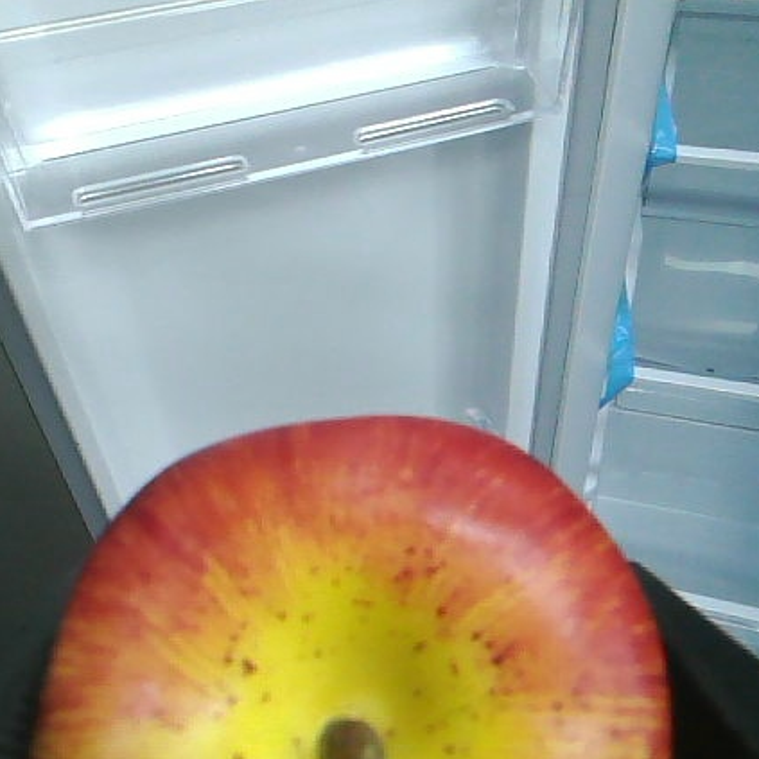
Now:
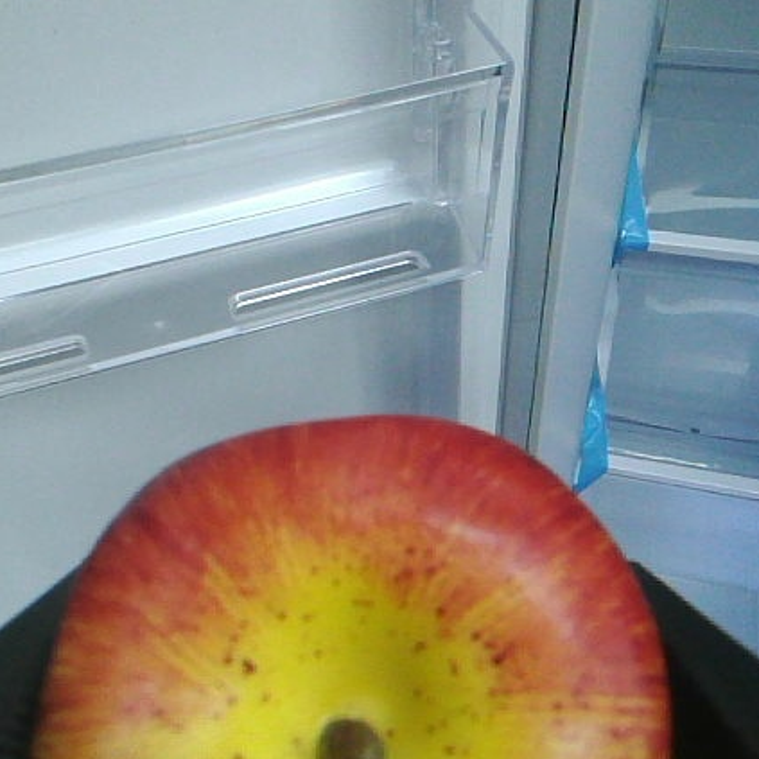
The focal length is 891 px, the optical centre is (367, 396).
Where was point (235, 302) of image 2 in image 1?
[360, 134]
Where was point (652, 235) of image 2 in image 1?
[680, 150]
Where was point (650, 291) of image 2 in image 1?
[670, 233]
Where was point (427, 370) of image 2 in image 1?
[493, 236]
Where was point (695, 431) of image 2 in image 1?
[710, 371]
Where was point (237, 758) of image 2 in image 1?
on the gripper
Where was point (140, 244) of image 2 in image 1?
[276, 97]
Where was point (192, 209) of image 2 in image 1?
[317, 69]
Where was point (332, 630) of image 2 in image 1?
moved
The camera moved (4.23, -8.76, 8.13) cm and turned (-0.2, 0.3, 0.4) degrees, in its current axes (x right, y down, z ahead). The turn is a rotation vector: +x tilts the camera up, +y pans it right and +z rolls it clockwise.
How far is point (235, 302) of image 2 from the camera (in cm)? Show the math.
In image 1: (360, 134)
Lens distortion: small
Corrected for the turn = (360, 134) rotated by (0.2, -0.3, -0.4) degrees = (353, 131)
Shift in y = 131 - 302 = -171 px
Pixels from centre = 131 - 396 = -265 px
Depth = (focal length · move down - pixels from centre · move ahead) / shift = (891 · (-8.76) - (-265) · 8.13) / (-171) = (-7805.16 - (-2154.45)) / (-171) = -5650.71 / (-171) = 33.0 cm
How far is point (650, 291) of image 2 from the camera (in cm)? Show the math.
In image 1: (670, 233)
Lens distortion: small
Corrected for the turn = (670, 233) rotated by (0.2, -0.3, -0.4) degrees = (664, 228)
Shift in y = 228 - 291 = -63 px
Pixels from centre = 228 - 396 = -168 px
Depth = (focal length · move down - pixels from centre · move ahead) / shift = (891 · (-8.76) - (-168) · 8.13) / (-63) = (-7805.16 - (-1365.84)) / (-63) = -6439.32 / (-63) = 102.2 cm
